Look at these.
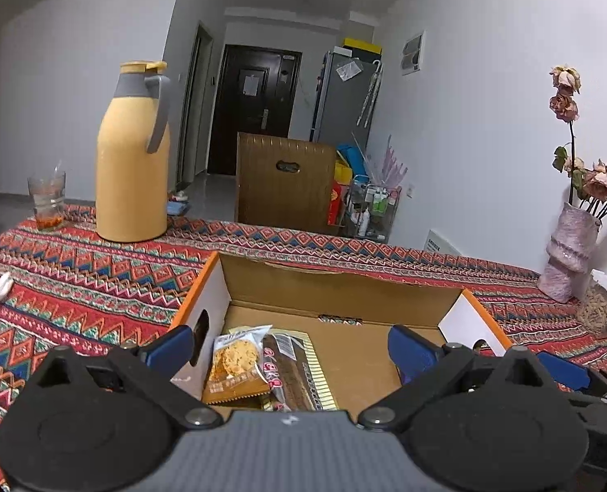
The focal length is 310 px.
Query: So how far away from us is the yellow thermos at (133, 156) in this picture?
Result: About 0.412 meters.
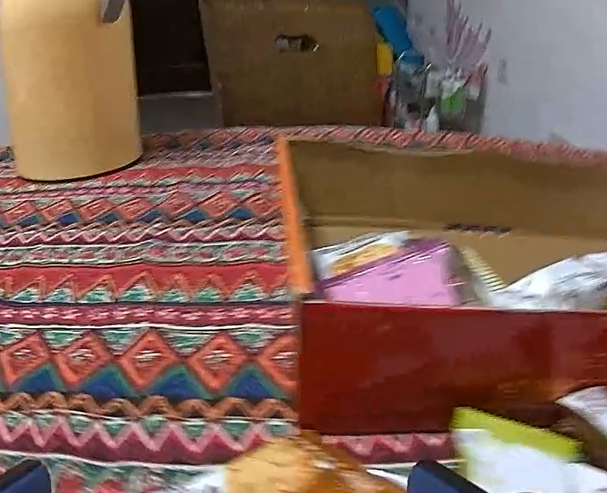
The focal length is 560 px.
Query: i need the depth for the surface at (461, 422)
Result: About 0.219 meters.
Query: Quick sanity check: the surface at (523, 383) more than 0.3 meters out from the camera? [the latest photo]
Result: No.
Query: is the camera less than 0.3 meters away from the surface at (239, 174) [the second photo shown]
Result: No.
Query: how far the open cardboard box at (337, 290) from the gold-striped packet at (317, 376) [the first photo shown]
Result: About 0.114 meters.
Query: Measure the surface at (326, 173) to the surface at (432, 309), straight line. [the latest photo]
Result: About 0.227 meters.
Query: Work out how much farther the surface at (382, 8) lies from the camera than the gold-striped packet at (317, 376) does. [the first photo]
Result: About 2.254 meters.
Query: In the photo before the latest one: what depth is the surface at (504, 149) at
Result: About 1.004 meters.
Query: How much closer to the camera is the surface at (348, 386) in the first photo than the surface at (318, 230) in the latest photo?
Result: 0.150 meters.
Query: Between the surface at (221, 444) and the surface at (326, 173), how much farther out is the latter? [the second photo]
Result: About 0.190 meters.
